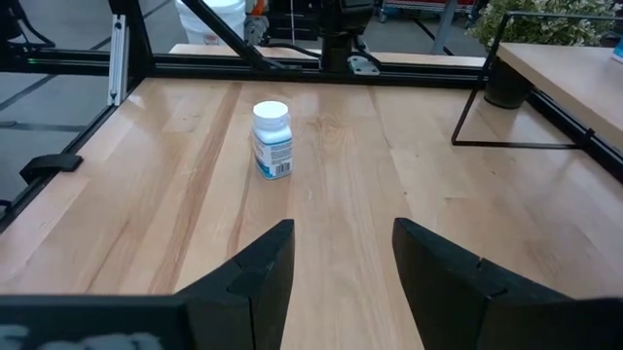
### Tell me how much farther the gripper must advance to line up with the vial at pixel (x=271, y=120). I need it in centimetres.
That'd be 25.3 cm.

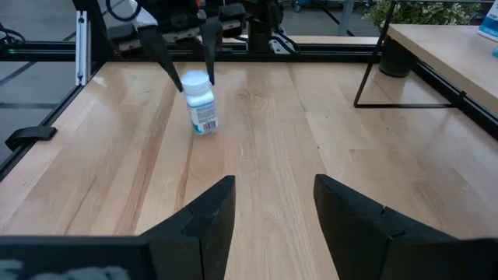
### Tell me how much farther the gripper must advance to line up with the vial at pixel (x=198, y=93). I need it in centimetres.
That'd be 24.8 cm.

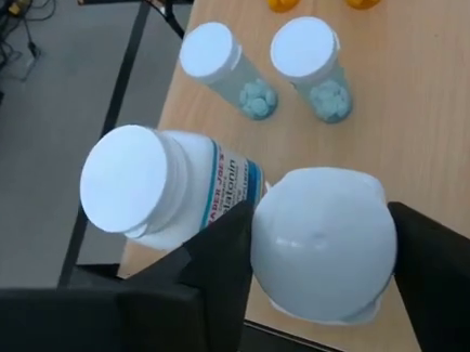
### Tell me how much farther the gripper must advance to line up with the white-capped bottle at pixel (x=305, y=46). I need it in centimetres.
That'd be 4.7 cm.

